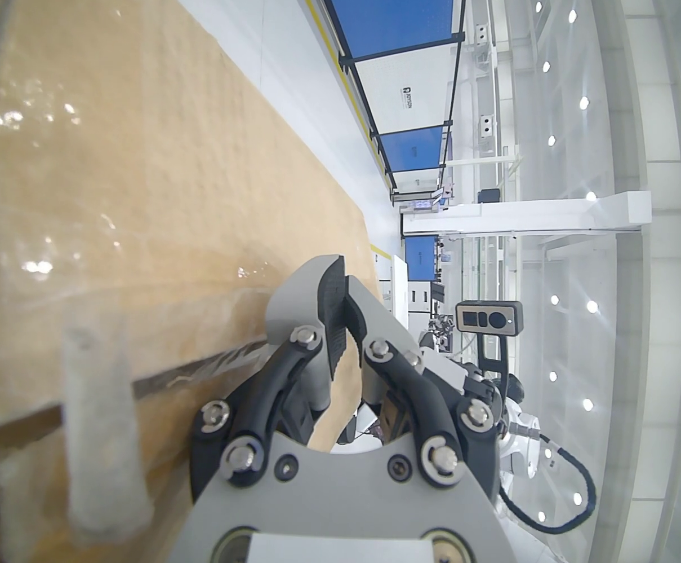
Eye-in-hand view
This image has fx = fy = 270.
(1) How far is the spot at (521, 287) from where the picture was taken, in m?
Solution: 8.321 m from the camera.
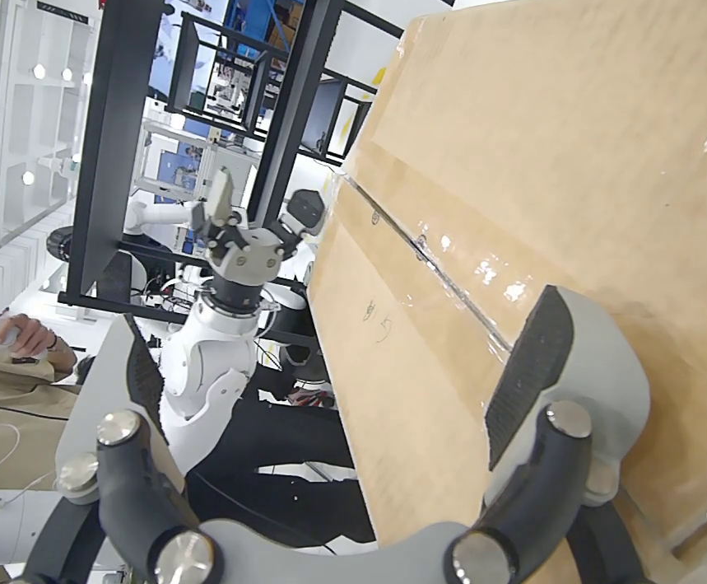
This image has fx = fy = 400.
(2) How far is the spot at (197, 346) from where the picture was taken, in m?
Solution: 0.448 m from the camera.
